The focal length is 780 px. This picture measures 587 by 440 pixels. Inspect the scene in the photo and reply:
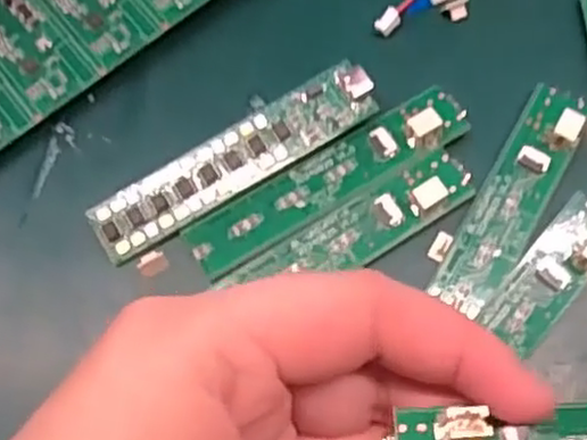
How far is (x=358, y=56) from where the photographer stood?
229 mm

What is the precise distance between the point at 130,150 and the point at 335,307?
11.0cm

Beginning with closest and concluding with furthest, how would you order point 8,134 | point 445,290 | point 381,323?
point 381,323
point 445,290
point 8,134

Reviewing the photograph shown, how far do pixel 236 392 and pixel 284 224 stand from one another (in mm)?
91

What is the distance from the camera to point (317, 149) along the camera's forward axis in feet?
0.709

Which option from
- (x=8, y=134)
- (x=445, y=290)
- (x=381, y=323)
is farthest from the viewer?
(x=8, y=134)

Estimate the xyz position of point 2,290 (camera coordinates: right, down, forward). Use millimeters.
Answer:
(-78, 19, 215)

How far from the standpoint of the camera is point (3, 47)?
23.0 centimetres

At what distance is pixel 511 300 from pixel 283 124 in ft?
0.254

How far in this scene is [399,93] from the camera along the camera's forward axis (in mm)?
222

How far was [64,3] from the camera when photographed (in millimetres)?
233

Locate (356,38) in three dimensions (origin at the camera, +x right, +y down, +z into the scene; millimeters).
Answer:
(19, -54, 232)

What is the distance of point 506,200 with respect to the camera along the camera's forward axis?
0.688 feet

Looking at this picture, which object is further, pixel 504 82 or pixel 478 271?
pixel 504 82

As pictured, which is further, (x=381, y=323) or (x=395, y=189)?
(x=395, y=189)

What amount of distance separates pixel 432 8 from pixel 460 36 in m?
0.012

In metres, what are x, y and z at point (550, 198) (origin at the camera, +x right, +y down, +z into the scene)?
(0.070, -0.006, 0.209)

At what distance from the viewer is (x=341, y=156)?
0.711 ft

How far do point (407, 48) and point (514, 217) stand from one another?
0.061 meters

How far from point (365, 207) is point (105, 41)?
88mm

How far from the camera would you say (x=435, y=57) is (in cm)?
22.9

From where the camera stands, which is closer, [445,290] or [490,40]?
[445,290]

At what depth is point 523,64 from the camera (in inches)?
8.98
